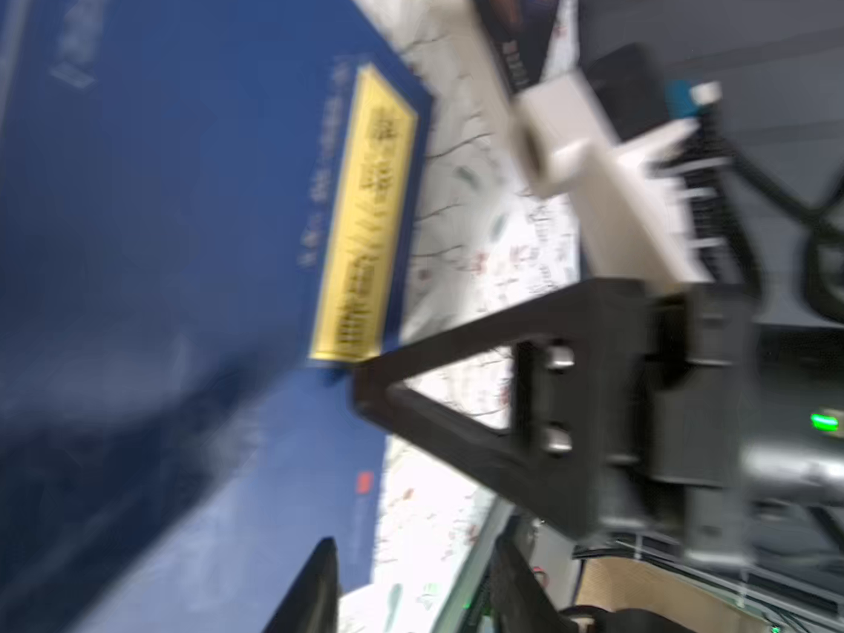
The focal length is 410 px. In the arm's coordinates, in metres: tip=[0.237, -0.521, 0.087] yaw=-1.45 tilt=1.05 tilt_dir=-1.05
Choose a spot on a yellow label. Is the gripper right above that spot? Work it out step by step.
Yellow label: pixel (382, 121)
Going straight down, the gripper lands at: (261, 491)
Gap right in the image ≈ 0.057 m
Gap up in the image ≈ 0.116 m
Image right, in the arm's axes = (cos(yaw), sin(yaw)) = (cos(-1.45), sin(-1.45)) = (0.121, -0.993)
Image up, in the arm's axes = (-sin(yaw), cos(yaw)) = (0.993, 0.121)
Move = gap right × image right + gap up × image up = 0.057 × (0.121, -0.993) + 0.116 × (0.993, 0.121) = (0.122, -0.043) m
Goal = tip + move = (0.237, -0.521) + (0.122, -0.043) = (0.359, -0.564) m
Distance to move = √(0.122² + (-0.043)²) = 0.129 m
Lined up (within 0.02 m)? 0.129 ≥ 0.02, so no
